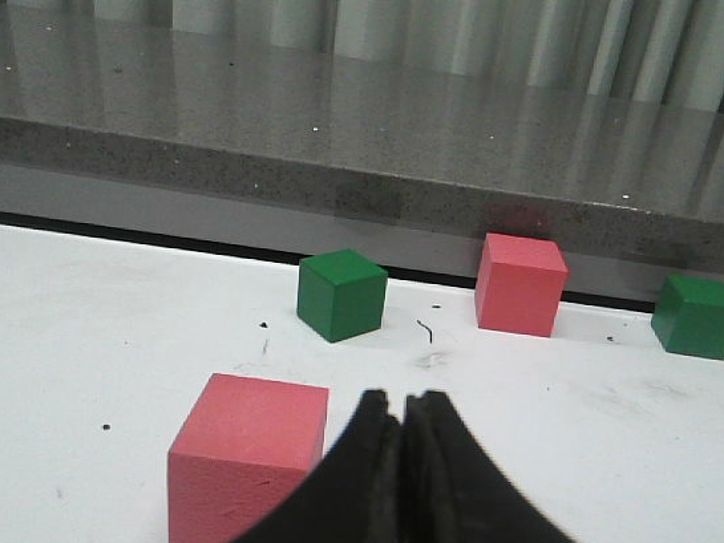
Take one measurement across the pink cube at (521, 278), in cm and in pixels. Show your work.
Actual size ≈ 8.1 cm
Edge pixels: (515, 332), (527, 237)
Size in the image = √((527 − 515)² + (332 − 237)²) = 96 px
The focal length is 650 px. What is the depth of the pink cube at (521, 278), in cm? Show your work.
Depth = focal length × actual size ÷ size in the image = 650 × 8.1 ÷ 96 = 54.8 cm
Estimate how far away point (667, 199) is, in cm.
59.6
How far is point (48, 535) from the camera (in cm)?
29.9
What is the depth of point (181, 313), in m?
0.48
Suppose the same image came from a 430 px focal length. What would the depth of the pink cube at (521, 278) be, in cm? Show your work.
Depth = focal length × actual size ÷ size in the image = 430 × 8.1 ÷ 96 = 36.3 cm
